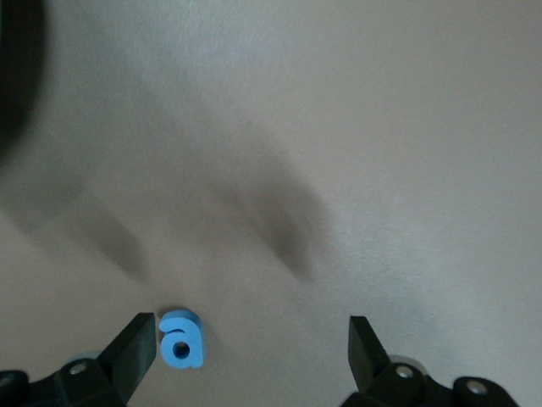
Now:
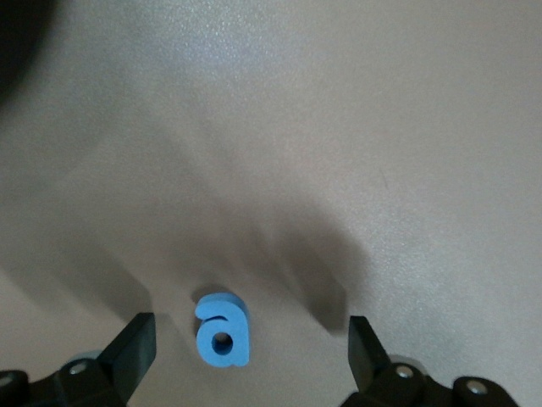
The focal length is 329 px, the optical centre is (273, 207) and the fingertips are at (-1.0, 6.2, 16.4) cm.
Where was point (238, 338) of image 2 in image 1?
[194, 346]
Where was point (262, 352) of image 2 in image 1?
[215, 355]
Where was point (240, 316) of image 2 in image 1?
[195, 329]
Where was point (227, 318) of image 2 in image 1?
[184, 330]
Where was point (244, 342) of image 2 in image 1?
[198, 348]
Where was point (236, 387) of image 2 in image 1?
[194, 384]
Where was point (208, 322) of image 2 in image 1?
[169, 334]
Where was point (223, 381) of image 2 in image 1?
[183, 379]
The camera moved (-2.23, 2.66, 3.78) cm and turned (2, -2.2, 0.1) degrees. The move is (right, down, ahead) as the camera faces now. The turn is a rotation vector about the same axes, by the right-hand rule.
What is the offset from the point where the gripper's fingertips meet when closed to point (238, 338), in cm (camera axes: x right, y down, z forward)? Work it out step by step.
Same point in image 1: (194, 346)
Lens distortion: small
Without the rotation = (194, 346) rotated by (-2, 2.2, -0.1) degrees = (206, 359)
Parallax in x = 206 - 238 = -32 px
Pixels from centre = 206 - 273 = -67 px
Depth = (focal length * move right - pixels from centre * move ahead) / parallax = (329 * (-2.23) - (-67) * 3.78) / (-32) = (-733.67 - (-253.26)) / (-32) = -480.41 / (-32) = 15.0 cm
Right of the camera = (x - centre x) * depth / focal length = (238 - 273) * 15.0 / 329 = -1.6 cm
Down from the camera = (y - centre y) * depth / focal length = (338 - 207) * 15.0 / 329 = 6.0 cm
Offset = (right, down, depth) - fingertips = (-1.6, 6.0, 15.0) - (-1.0, 6.2, 16.4) = (-0.6, -0.2, -1.4) cm
Between the fingers? yes
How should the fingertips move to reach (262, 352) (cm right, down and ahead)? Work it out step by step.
Same point in image 1: (215, 355)
Lens distortion: small
Without the rotation = (215, 355) rotated by (-2, 2.2, -0.1) degrees = (227, 368)
Parallax in x = 227 - 262 = -35 px
Pixels from centre = 227 - 273 = -46 px
Depth = (focal length * move right - pixels from centre * move ahead) / parallax = (329 * (-2.23) - (-46) * 3.78) / (-35) = (-733.67 - (-173.88)) / (-35) = -559.79 / (-35) = 16.0 cm
Right of the camera = (x - centre x) * depth / focal length = (262 - 273) * 16.0 / 329 = -0.5 cm
Down from the camera = (y - centre y) * depth / focal length = (352 - 207) * 16.0 / 329 = 7.1 cm
Offset = (right, down, depth) - fingertips = (-0.5, 7.1, 16.0) - (-1.0, 6.2, 16.4) = (0.5, 0.9, -0.4) cm
Between the fingers? yes
